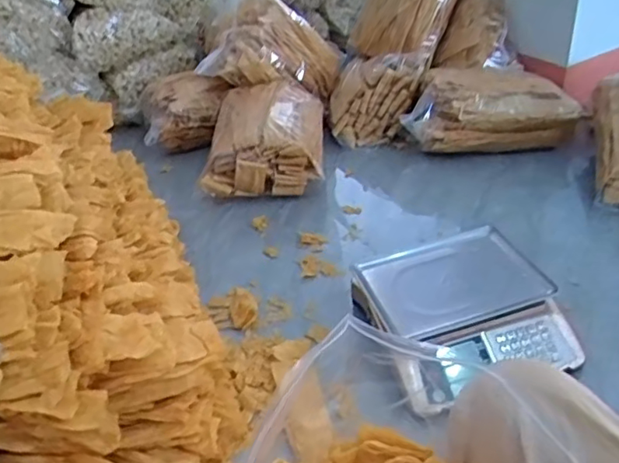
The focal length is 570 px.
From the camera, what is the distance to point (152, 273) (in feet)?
3.28

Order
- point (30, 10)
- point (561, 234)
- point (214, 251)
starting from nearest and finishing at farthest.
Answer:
point (561, 234) < point (214, 251) < point (30, 10)

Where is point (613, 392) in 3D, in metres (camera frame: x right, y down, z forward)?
(0.499, 0.264, 0.931)

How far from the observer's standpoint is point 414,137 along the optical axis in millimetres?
1589

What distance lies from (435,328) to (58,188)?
692mm

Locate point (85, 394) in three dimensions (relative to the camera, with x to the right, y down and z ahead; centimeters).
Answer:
(-30.3, 22.1, 77.0)

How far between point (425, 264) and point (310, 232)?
35.2 cm

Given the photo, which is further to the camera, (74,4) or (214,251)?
(74,4)

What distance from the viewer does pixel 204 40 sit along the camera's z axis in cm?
205.0

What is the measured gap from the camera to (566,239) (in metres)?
1.27

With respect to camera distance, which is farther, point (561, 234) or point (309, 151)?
point (309, 151)

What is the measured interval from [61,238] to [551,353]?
2.762 feet

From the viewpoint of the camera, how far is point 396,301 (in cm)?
102.4

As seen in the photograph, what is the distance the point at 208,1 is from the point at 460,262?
55.18 inches

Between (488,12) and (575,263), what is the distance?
0.82 meters

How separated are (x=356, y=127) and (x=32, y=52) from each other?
1.09 metres

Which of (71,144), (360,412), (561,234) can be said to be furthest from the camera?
(561,234)

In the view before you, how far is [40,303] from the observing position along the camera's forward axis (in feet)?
2.55

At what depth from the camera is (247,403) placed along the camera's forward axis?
1004mm

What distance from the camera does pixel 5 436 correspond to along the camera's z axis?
0.77 m

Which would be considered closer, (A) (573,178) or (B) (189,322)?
(B) (189,322)

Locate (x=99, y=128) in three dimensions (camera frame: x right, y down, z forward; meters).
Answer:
(-0.468, -0.229, 1.264)

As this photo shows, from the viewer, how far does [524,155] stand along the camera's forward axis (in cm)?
154.3
